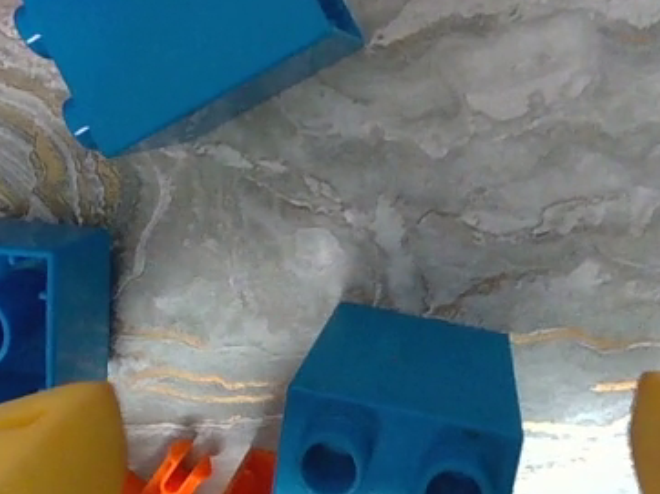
wrist-cam gripper alignment to the blue brick near 396,438 = Right 0.2 cm / down 0.2 cm
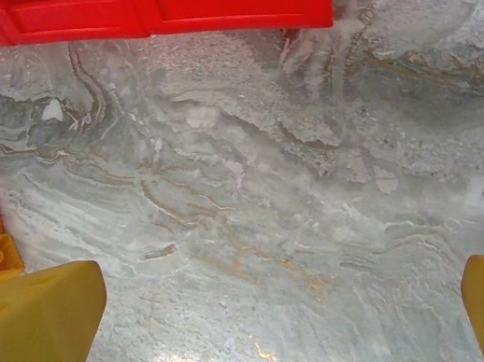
wrist-cam gripper alignment to the tray near 232,6 = Left 2.8 cm / up 5.1 cm
